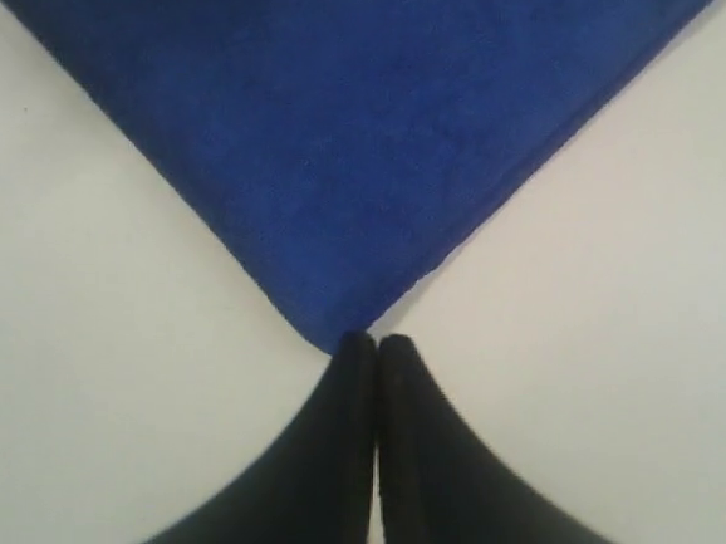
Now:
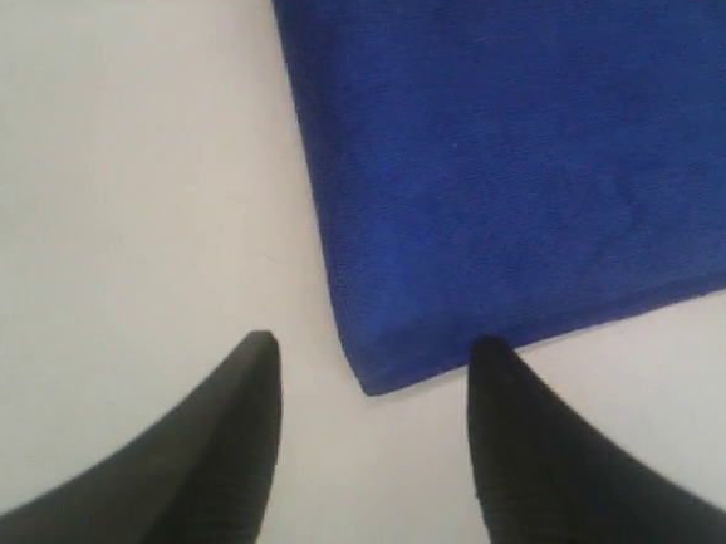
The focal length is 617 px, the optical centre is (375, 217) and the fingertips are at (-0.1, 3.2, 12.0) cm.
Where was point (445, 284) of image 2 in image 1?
[354, 257]
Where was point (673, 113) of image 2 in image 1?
[443, 59]
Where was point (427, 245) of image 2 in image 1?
[325, 237]
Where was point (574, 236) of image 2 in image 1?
[424, 176]
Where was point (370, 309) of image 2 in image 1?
[308, 300]
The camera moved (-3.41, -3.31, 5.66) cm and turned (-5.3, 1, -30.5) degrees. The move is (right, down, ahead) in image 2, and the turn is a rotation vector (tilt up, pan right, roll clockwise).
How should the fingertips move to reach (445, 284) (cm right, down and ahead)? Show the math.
Same point in image 1: (354, 257)
Lens distortion: small
With the camera's turn undone = (354, 257) rotated by (5.3, -1, 30.5) degrees = (341, 184)
Disparity in x = 341 - 445 = -104 px
Pixels from centre = 341 - 375 = -34 px
Depth = (focal length · move right - pixels from centre · move ahead) / disparity = (617 · (-3.41) - (-34) · 5.66) / (-104) = (-2103.97 - (-192.44)) / (-104) = -1911.53 / (-104) = 18.4 cm
Right of the camera = (x - centre x) · depth / focal length = (445 - 375) · 18.4 / 617 = 2.1 cm
Down from the camera = (y - centre y) · depth / focal length = (284 - 217) · 18.4 / 617 = 2.0 cm
Offset = (right, down, depth) - fingertips = (2.1, 2.0, 18.4) - (-0.1, 3.2, 12.0) = (2.2, -1.2, 6.4) cm
Would closing now pinch that exact spot? no
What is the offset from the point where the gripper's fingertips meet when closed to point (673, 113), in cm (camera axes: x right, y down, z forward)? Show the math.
Same point in image 1: (443, 59)
Lens distortion: small
With the camera's turn undone = (443, 59) rotated by (5.3, -1, 30.5) degrees = (521, 55)
Disparity in x = 521 - 673 = -152 px
Pixels from centre = 521 - 375 = 146 px
Depth = (focal length · move right - pixels from centre · move ahead) / disparity = (617 · (-3.41) - 146 · 5.66) / (-152) = (-2103.97 - 826.36) / (-152) = -2930.33 / (-152) = 19.3 cm
Right of the camera = (x - centre x) · depth / focal length = (673 - 375) · 19.3 / 617 = 9.3 cm
Down from the camera = (y - centre y) · depth / focal length = (113 - 217) · 19.3 / 617 = -3.3 cm
Offset = (right, down, depth) - fingertips = (9.3, -3.3, 19.3) - (-0.1, 3.2, 12.0) = (9.4, -6.5, 7.3) cm
Would closing now pinch that exact spot? no
